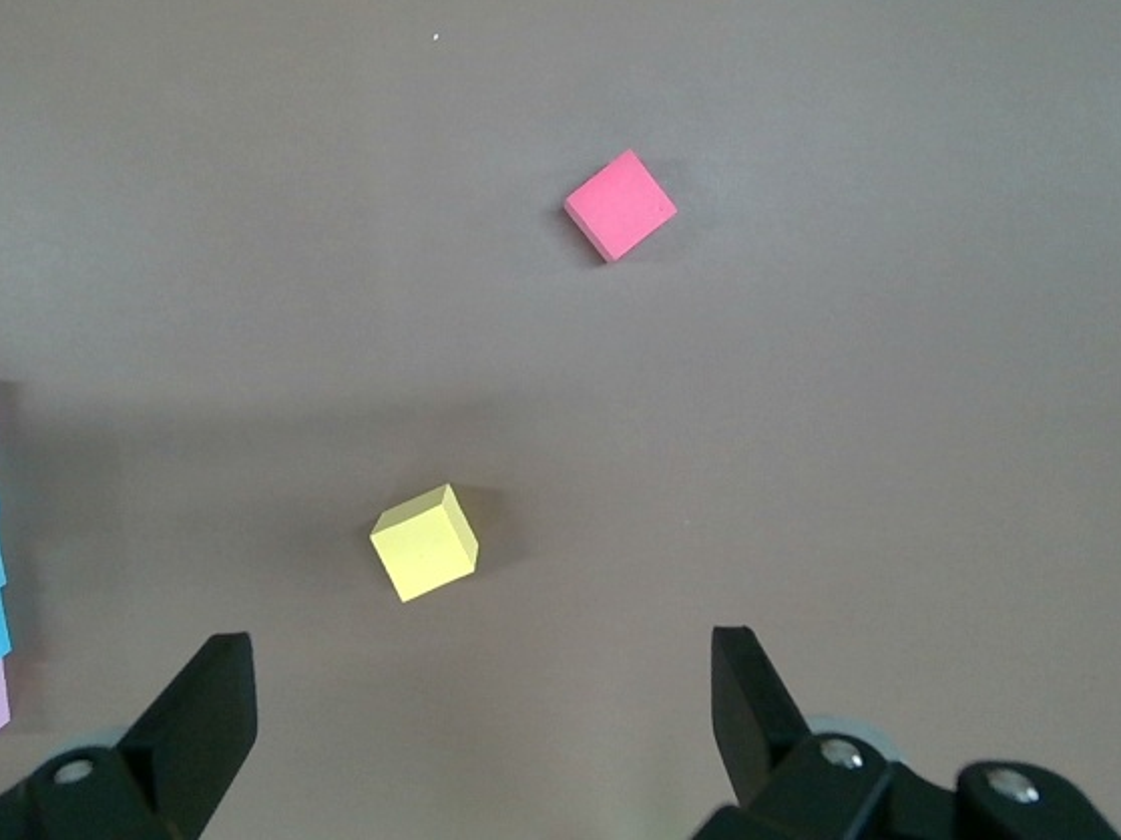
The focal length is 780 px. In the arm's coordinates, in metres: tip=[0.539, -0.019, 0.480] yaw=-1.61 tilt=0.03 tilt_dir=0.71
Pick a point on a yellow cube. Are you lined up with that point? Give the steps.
Yellow cube: pixel (424, 543)
Spot straight below the gripper: (530, 379)
Gap right in the picture ≈ -0.081 m
Gap up in the picture ≈ -0.119 m
Picture right, in the arm's axes = (cos(yaw), sin(yaw)) = (cos(-1.61), sin(-1.61)) = (-0.039, -0.999)
Picture up, in the arm's axes = (-sin(yaw), cos(yaw)) = (0.999, -0.039)
Move = gap right × picture right + gap up × picture up = -0.081 × (-0.039, -0.999) + (-0.119) × (0.999, -0.039) = (-0.116, 0.086) m
New position = tip + move = (0.539, -0.019) + (-0.116, 0.086) = (0.423, 0.067) m
Length of the move = √((-0.116)² + 0.086²) = 0.144 m
Lined up (within 0.02 m)? 0.144 ≥ 0.02, so no
